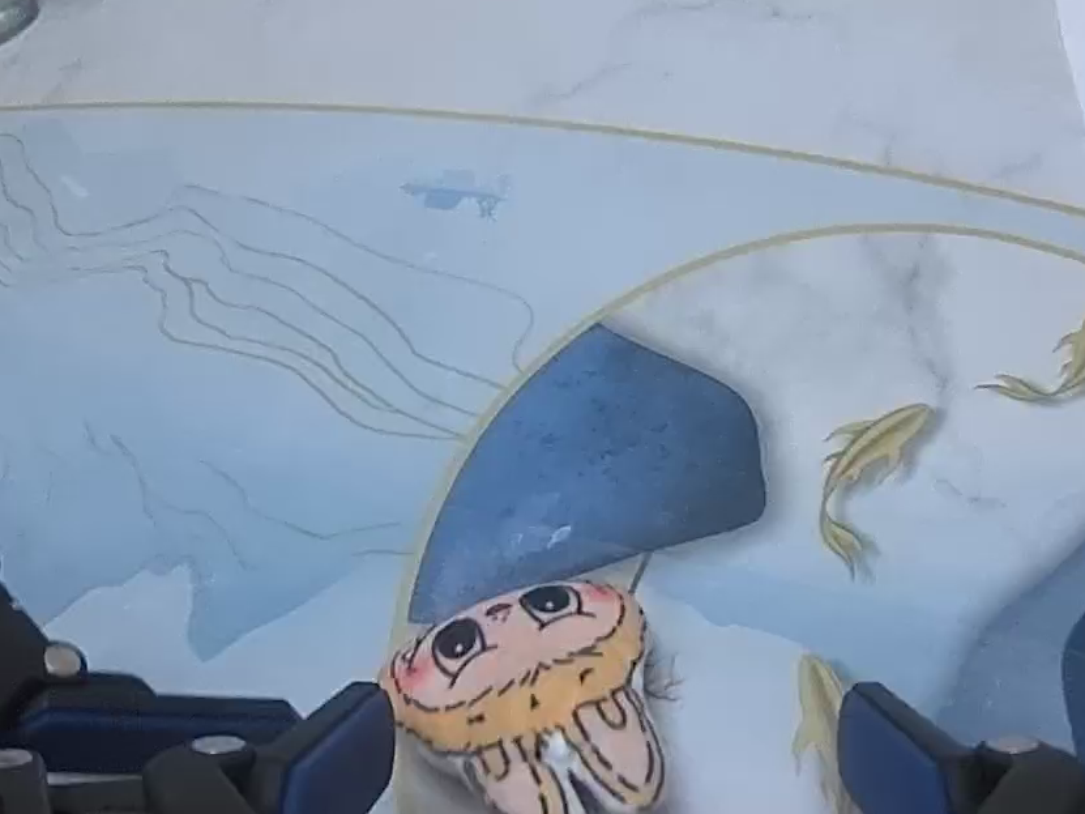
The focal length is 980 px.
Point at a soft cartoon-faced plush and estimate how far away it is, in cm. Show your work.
Position in the image: (524, 691)
Endpoints: (454, 769), (643, 660)
Size in pixels = √((643 - 454)² + (769 - 660)²) = 218 px
Actual size ≈ 3.9 cm
Distance from the camera = focal length × actual size / size in pixels = 980 × 3.9 / 218 = 17.5 cm
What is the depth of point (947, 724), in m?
0.19
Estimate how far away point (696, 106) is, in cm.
31.0
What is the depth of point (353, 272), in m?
0.28
